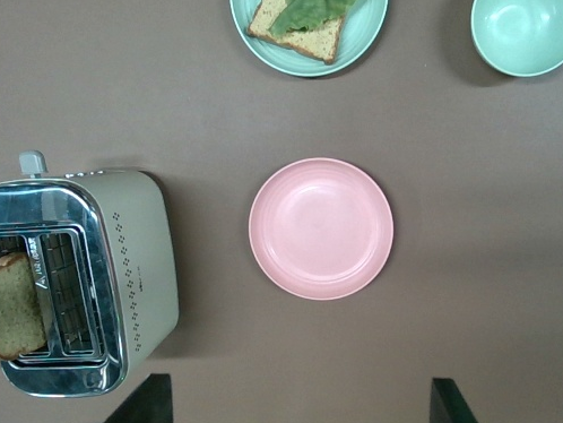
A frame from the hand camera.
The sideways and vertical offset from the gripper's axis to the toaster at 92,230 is 9.5 in to the left and 1.7 in up.
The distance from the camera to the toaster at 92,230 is 18.0 in.
